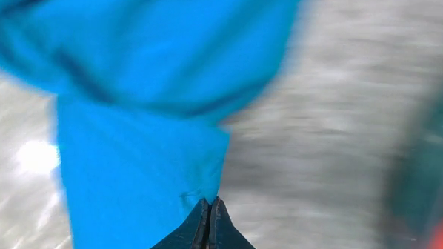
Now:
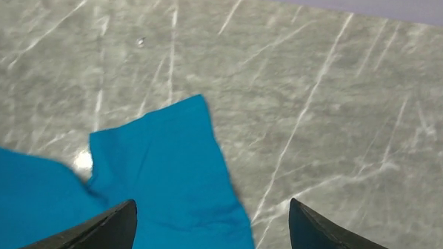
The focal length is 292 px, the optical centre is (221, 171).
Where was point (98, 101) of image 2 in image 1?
out of view
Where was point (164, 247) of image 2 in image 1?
out of view
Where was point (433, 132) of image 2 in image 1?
out of view
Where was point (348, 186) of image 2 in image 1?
out of view
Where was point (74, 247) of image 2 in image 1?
on the gripper
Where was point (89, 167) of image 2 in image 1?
out of view
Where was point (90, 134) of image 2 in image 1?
out of view
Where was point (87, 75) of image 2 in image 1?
out of view
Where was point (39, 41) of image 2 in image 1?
out of view
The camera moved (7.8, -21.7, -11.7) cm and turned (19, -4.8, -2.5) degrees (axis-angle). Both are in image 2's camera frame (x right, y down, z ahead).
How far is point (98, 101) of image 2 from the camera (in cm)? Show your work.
Same point in image 1: out of view, so can't triangulate
Estimated depth ~ 39.6 cm
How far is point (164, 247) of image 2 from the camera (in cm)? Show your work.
Same point in image 1: out of view, so can't triangulate
Estimated depth ~ 36.8 cm
